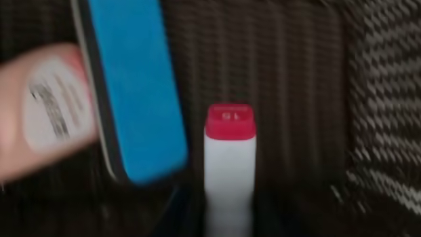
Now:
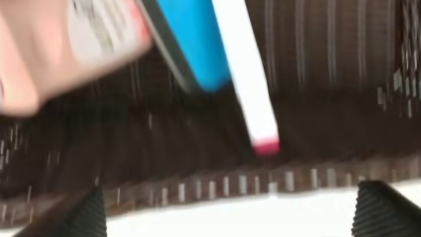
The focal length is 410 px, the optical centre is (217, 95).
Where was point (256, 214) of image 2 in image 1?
out of view
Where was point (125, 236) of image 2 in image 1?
out of view
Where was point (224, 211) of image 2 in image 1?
out of view
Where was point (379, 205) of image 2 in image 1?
on the gripper
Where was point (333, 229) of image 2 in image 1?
out of view
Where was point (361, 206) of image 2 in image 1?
on the gripper
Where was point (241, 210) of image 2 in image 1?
out of view
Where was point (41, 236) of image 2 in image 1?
on the gripper
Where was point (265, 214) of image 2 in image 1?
out of view
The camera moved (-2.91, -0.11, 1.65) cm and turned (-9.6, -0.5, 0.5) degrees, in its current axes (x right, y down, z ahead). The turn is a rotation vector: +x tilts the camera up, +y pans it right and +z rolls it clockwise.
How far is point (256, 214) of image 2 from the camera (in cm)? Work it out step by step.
In image 1: out of view, so can't triangulate
Depth by eye ≈ 26.2 cm
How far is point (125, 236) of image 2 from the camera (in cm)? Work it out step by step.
In image 1: out of view, so can't triangulate
Depth by eye ≈ 24.6 cm
